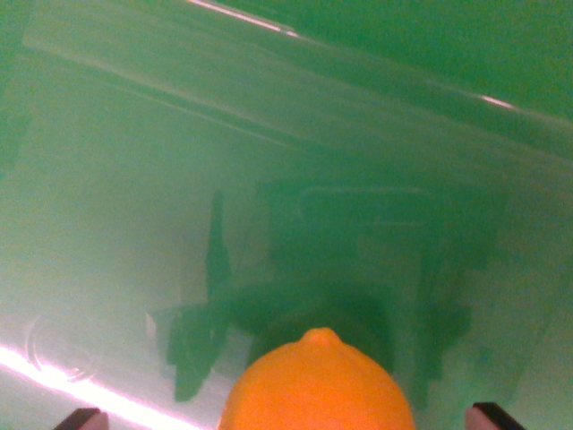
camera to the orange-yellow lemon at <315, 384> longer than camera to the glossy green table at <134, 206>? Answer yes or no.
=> no
